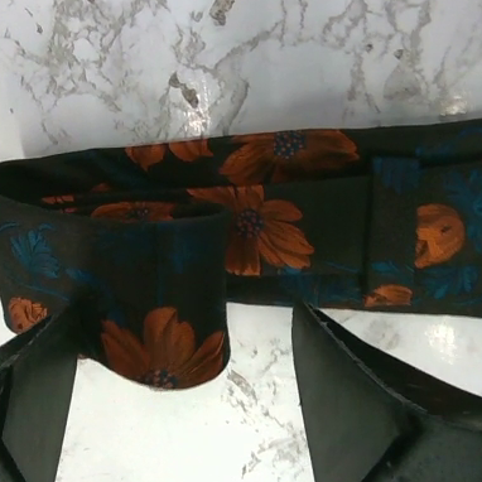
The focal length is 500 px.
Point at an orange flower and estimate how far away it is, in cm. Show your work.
Position in the image: (162, 361)
Edge pixels: (104, 348), (222, 348)
Apparent span = 222 - 104 = 118 px
Real span: about 3.5 cm
Distance from the camera = focal length * real span / apparent span = 500 * 3.5 / 118 = 14.8 cm
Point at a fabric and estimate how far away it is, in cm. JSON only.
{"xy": [448, 218], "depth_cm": 14.7}
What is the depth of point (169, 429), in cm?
22.2
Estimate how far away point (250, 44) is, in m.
0.155
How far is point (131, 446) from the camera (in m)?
0.232
